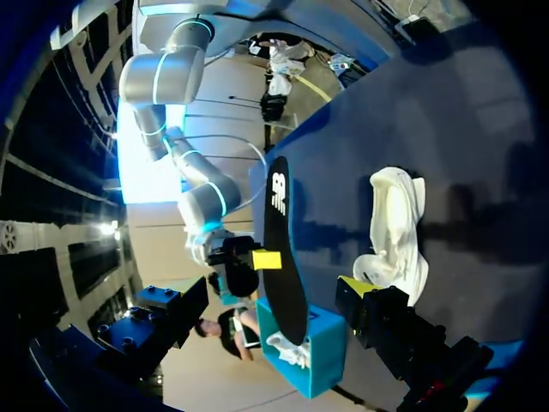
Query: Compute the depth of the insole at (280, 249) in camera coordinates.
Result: 0.225 m
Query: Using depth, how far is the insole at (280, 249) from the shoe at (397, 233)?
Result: 0.191 m
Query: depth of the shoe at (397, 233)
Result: 0.239 m
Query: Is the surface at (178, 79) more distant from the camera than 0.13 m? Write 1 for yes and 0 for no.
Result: 1
